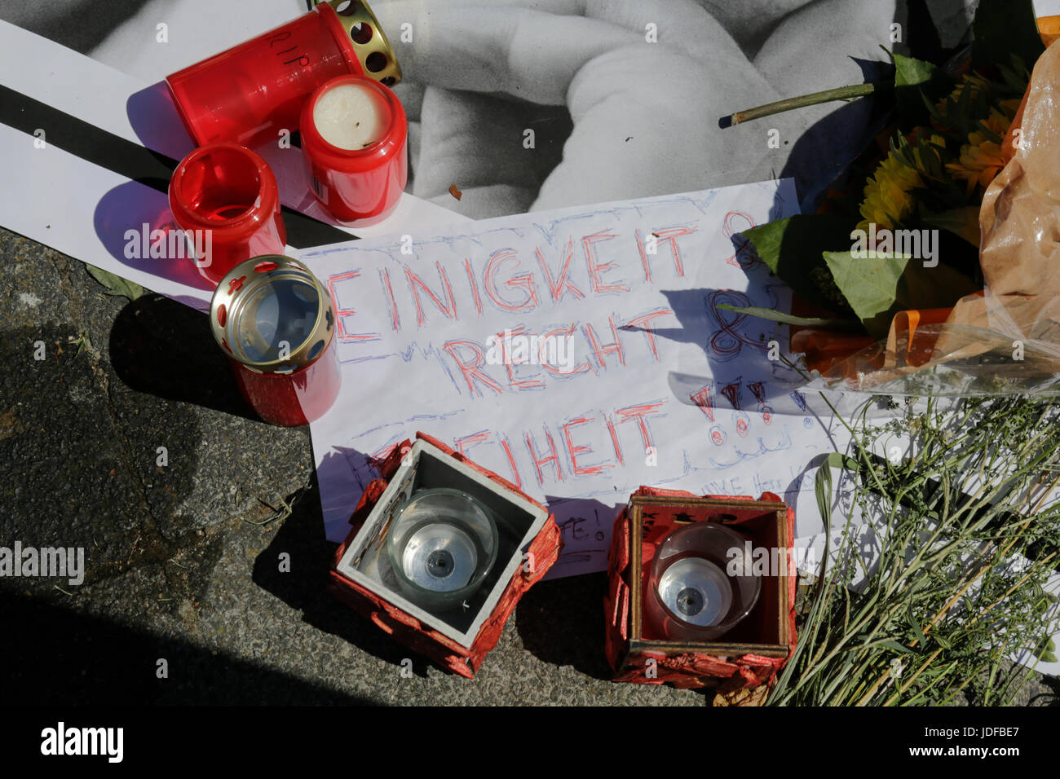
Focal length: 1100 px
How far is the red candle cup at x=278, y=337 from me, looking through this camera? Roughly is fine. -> approx. 62 centimeters
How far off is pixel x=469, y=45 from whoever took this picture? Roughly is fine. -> approx. 70 centimeters
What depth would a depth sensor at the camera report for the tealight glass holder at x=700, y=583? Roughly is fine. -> approx. 63 centimeters
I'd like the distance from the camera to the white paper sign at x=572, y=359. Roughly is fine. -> approx. 67 centimeters
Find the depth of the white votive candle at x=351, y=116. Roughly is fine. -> approx. 63 centimeters
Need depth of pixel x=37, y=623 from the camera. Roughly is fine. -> approx. 64 centimeters
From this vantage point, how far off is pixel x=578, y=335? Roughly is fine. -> approx. 67 centimeters
